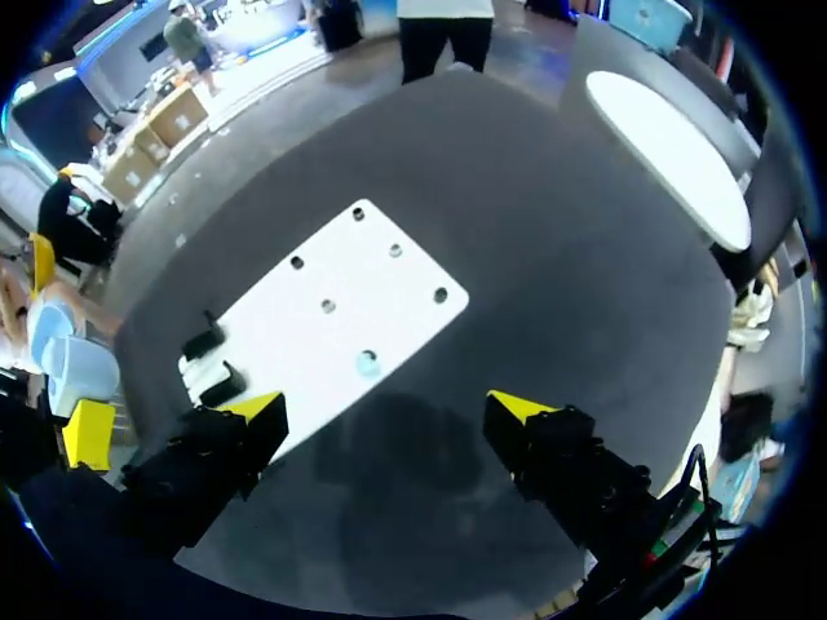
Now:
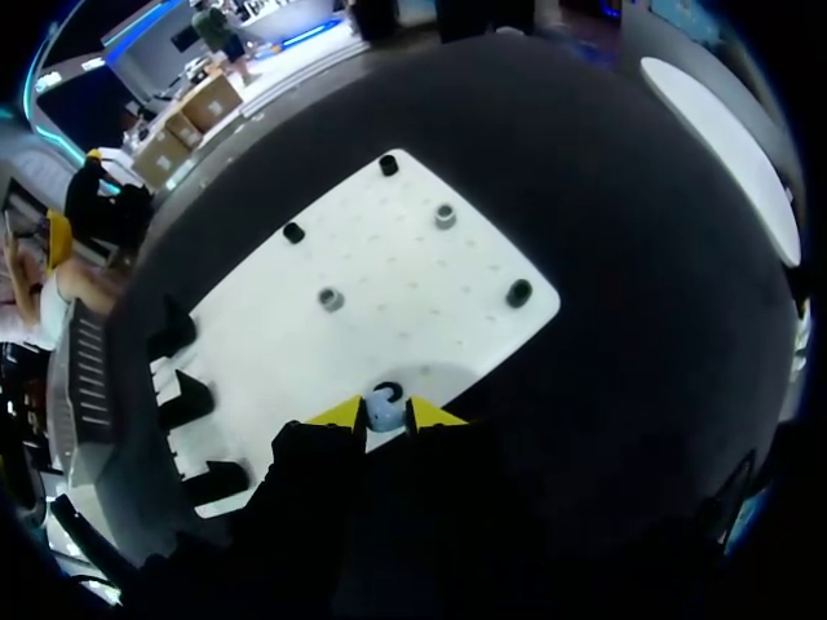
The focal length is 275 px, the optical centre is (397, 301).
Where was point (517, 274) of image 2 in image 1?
[439, 284]
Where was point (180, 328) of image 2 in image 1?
[214, 332]
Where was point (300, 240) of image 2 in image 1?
[301, 267]
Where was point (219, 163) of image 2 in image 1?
[186, 179]
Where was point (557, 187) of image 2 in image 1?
[473, 223]
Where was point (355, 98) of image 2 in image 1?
[329, 147]
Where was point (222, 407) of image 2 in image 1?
[253, 386]
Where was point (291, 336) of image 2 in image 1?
[303, 331]
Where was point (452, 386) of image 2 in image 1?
[404, 351]
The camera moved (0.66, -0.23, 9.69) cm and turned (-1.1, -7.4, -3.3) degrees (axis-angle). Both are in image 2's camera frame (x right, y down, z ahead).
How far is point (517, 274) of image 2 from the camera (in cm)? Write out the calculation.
Same point in image 1: (439, 284)
Lens distortion: too large to triangulate
Depth ≈ 13.0 cm
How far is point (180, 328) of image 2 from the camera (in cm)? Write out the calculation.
Same point in image 1: (214, 332)
Lens distortion: too large to triangulate
Depth ≈ 15.6 cm
